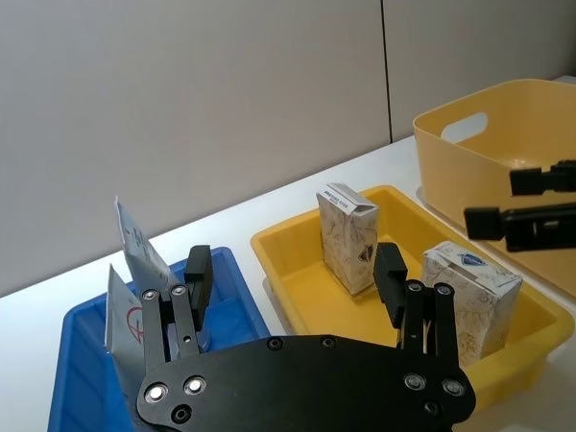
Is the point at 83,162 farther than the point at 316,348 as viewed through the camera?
Yes

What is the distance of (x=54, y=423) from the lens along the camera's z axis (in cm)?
30.0

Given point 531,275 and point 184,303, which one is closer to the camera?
point 184,303

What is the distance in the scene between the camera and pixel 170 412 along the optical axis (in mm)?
106

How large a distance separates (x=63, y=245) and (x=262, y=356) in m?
0.50

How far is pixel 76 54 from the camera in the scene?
427 millimetres

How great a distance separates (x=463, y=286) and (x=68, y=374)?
1.153 feet

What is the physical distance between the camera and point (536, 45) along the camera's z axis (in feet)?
2.63

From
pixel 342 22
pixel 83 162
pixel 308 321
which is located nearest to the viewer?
pixel 308 321

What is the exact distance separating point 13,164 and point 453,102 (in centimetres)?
56.5

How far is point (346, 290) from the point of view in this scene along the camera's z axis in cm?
43.9

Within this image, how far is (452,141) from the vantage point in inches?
28.72

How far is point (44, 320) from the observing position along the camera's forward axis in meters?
0.48

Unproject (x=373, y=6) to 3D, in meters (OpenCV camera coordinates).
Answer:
(0.134, -0.326, 0.583)

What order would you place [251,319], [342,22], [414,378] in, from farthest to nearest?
[342,22]
[251,319]
[414,378]

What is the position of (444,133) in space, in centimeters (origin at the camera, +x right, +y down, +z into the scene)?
(31.5, -16.5, 76.0)

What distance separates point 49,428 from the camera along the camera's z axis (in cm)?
29.8

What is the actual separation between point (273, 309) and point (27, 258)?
13.62 inches

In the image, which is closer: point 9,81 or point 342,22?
point 9,81

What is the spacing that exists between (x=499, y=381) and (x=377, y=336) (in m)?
0.14

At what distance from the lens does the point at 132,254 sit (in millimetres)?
292

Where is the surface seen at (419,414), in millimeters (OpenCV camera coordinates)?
(36, 55, 105)

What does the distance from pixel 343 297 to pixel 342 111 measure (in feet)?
1.14
